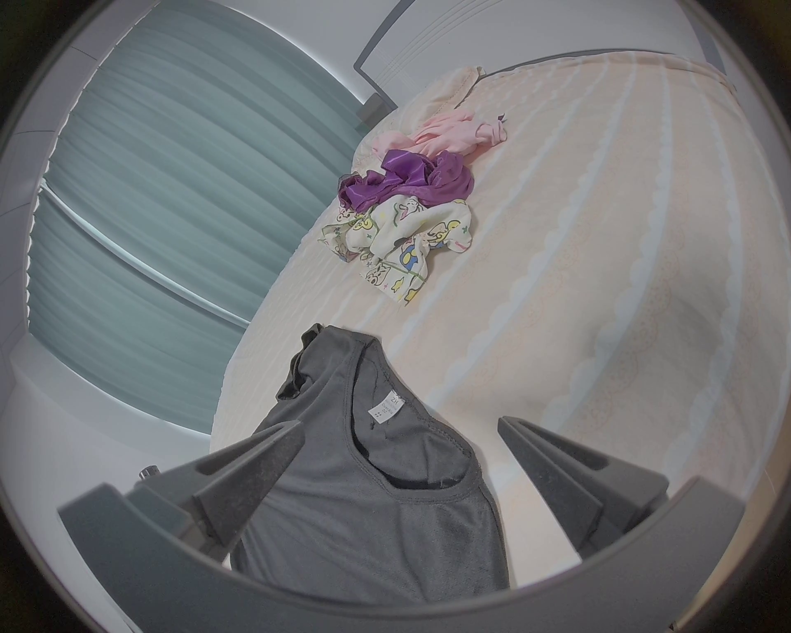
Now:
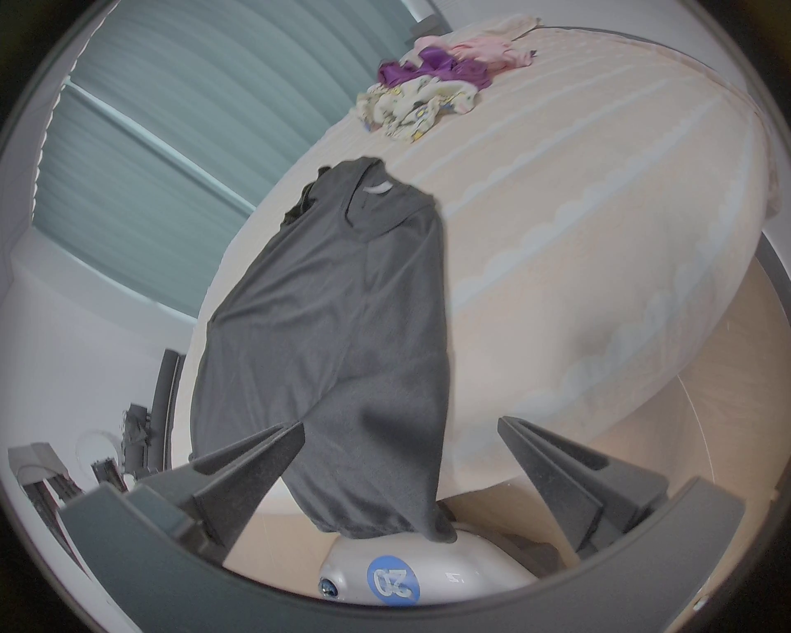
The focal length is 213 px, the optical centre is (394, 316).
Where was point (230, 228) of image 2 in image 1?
[226, 344]
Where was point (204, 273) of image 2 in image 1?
[207, 388]
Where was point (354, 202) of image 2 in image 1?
[358, 407]
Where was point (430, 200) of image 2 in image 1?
[469, 465]
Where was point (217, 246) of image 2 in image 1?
[216, 361]
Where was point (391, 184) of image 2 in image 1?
[401, 400]
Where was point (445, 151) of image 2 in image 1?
[461, 341]
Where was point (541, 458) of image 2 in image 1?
on the gripper
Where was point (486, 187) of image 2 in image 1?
hidden
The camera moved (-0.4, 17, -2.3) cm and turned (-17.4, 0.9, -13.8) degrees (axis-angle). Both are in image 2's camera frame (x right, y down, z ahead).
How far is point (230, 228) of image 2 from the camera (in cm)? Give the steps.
Same point in image 1: (226, 344)
Lens distortion: too large to triangulate
Estimated depth ≈ 140.3 cm
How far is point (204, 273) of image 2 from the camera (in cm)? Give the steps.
Same point in image 1: (207, 388)
Lens distortion: too large to triangulate
Estimated depth ≈ 158.9 cm
